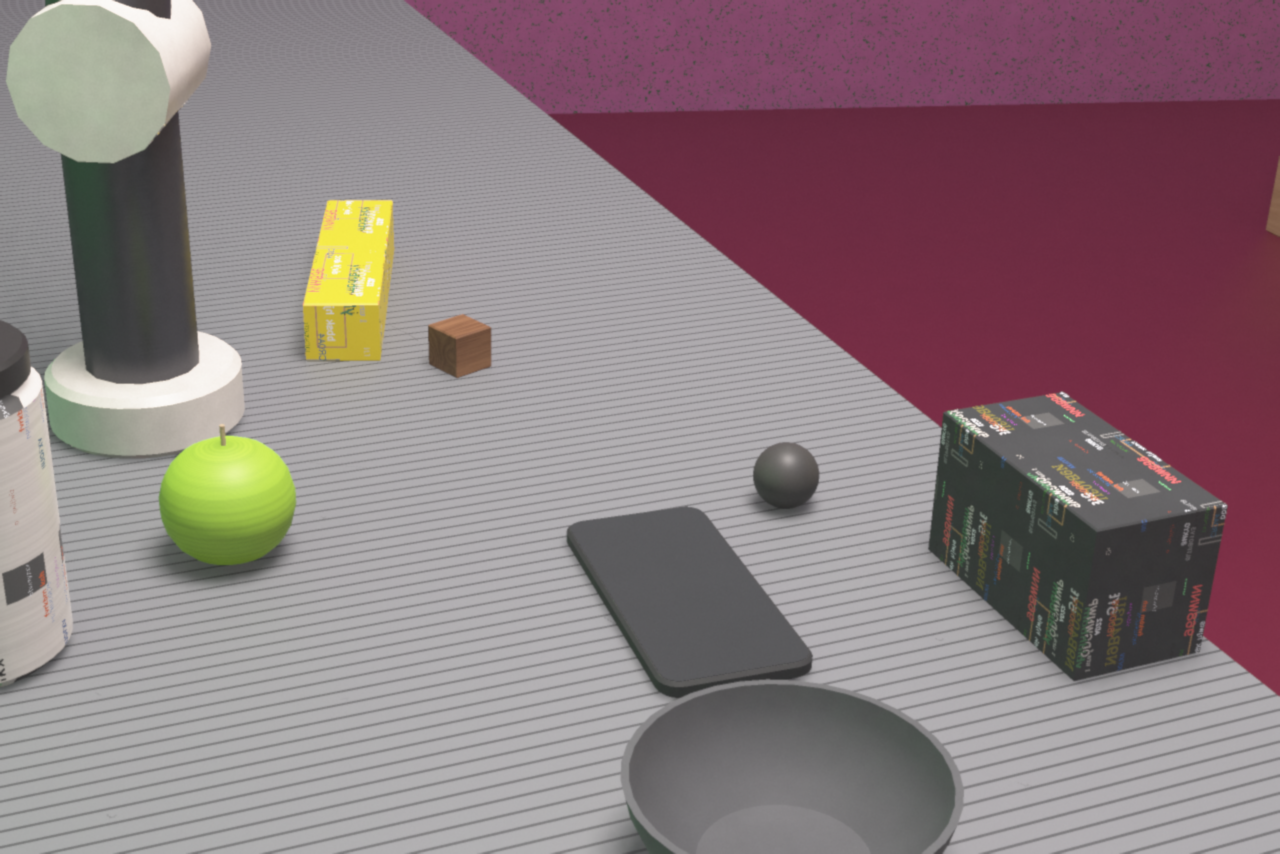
more distant of the phone located at (686, 601) / the cube located at (459, 346) ... the cube
distance camera to the ball located at (786, 475) ... 90.1 cm
pixel (212, 73) behind pixel (1245, 695) (depth) ... 86.7 cm
range the phone located at (686, 601) to pixel (1167, 339) ... 259.0 cm
the box located at (1075, 534) depth (from camera) ... 76.7 cm
pixel (375, 154) distance to camera ... 144.0 cm
